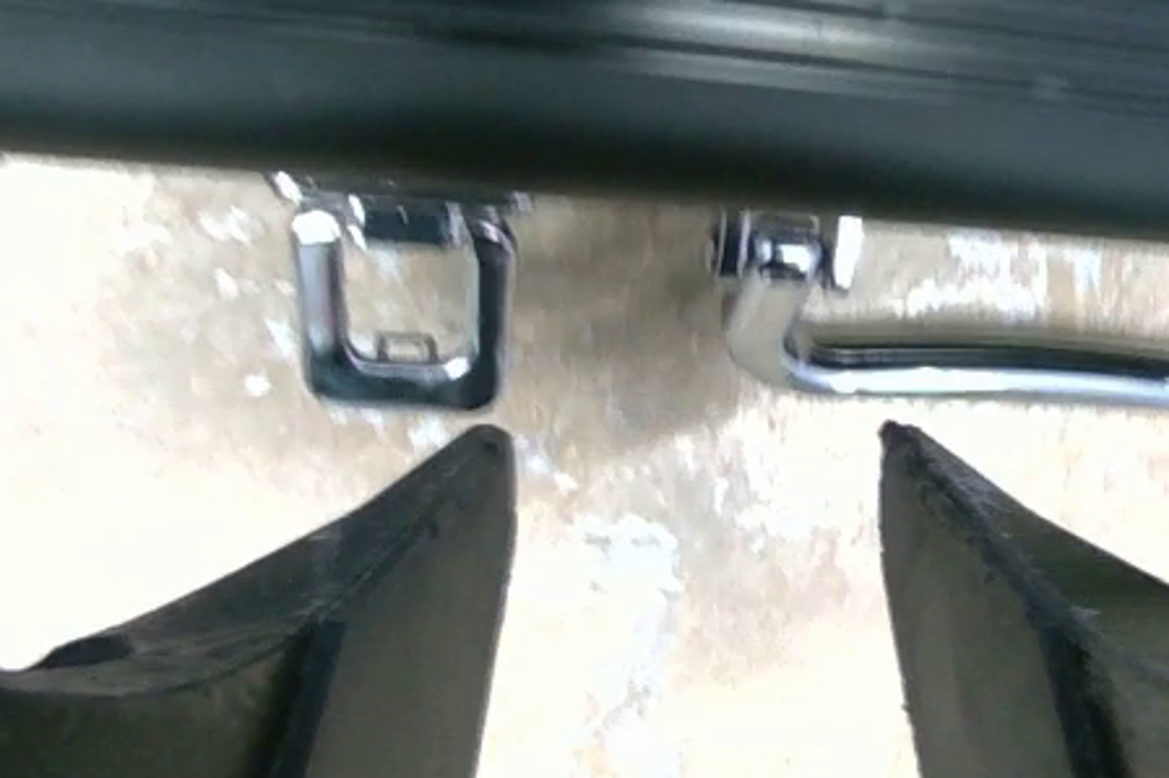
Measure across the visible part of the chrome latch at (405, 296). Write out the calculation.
Actual span ≈ 2.4 cm
Edge pixels: (298, 287), (505, 306)
Span in pixels = √((505 − 298)² + (306 − 287)²) = 208 px
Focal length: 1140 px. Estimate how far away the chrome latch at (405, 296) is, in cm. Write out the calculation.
Depth = focal length × actual span / span in pixels = 1140 × 2.4 / 208 = 13.2 cm
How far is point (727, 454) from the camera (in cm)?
18.6
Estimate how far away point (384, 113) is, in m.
0.10
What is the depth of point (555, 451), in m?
0.18
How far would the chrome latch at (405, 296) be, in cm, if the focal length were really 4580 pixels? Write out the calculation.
Depth = focal length × actual span / span in pixels = 4580 × 2.4 / 208 = 52.8 cm
